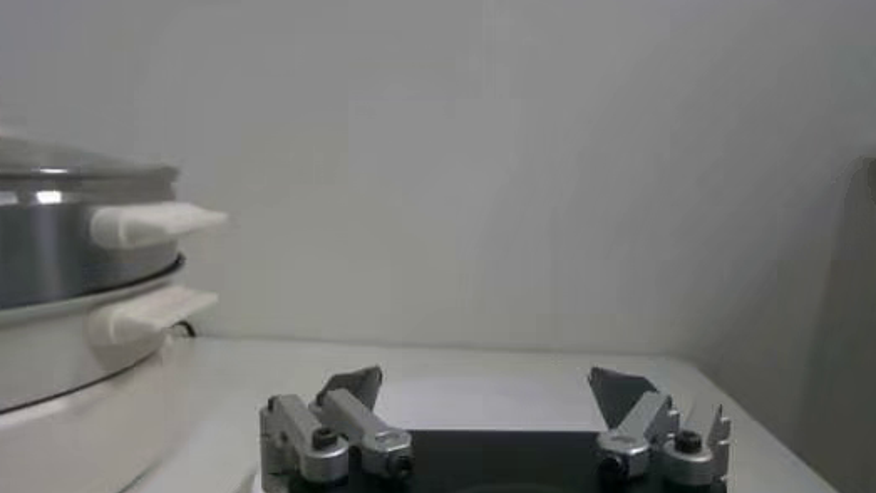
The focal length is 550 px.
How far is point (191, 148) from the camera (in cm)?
67.0
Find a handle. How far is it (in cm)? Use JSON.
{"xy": [129, 321], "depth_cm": 32.7}
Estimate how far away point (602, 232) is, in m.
0.682
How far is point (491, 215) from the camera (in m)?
0.678
